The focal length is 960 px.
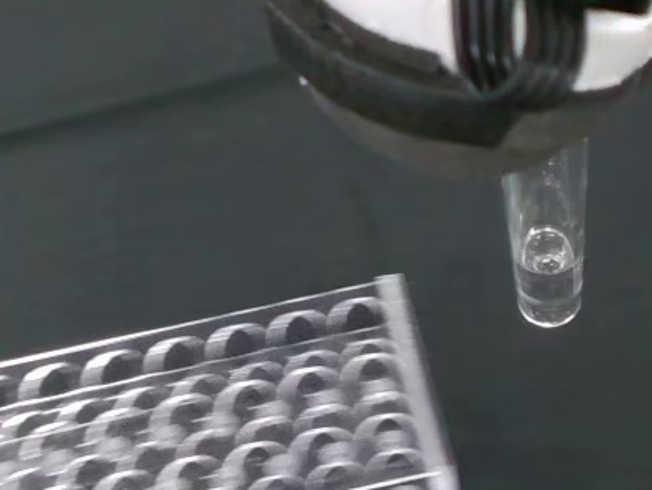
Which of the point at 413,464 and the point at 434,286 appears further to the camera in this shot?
the point at 434,286

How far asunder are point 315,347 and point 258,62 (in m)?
0.189

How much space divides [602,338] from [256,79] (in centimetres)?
24.0

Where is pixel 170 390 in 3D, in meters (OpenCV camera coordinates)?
(-0.070, 0.066, 0.440)

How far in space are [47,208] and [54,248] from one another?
1.07 inches

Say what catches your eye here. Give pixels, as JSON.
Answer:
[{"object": "test tube", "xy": [550, 248]}]

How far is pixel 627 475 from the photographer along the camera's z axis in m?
0.391

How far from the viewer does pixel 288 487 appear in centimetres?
40.7

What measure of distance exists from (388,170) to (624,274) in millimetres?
129

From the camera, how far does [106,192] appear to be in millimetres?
512

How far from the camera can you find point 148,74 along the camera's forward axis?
1.818 ft

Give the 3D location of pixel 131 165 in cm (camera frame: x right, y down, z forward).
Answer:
(-10.4, -4.2, 52.0)

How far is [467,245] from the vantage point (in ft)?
1.517

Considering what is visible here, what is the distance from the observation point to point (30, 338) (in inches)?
18.48

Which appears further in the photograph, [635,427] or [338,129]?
[338,129]

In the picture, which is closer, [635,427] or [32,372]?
[635,427]

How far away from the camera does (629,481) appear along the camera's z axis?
38.9 centimetres

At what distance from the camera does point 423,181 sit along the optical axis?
487 mm
